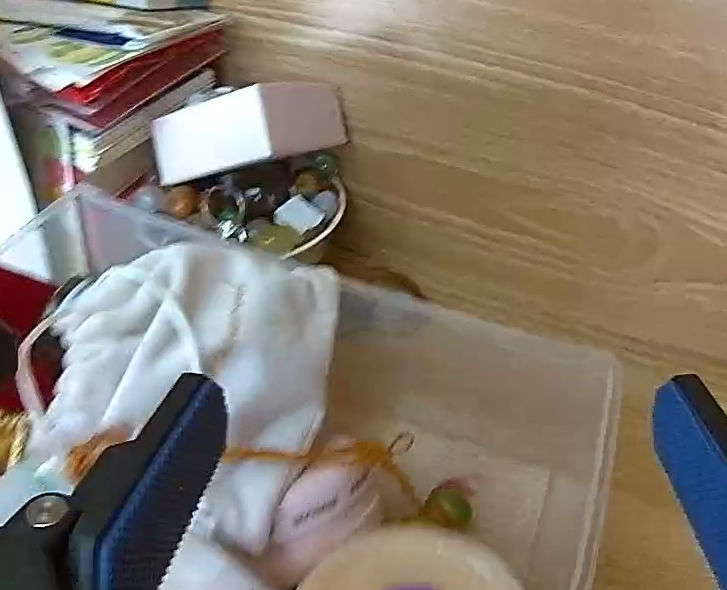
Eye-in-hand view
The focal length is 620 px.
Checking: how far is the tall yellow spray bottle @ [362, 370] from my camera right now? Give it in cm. No tall yellow spray bottle visible
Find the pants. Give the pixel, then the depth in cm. No pants visible
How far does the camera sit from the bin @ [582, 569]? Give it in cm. 15.5
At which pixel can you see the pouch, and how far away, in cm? [207, 329], 18.1 centimetres
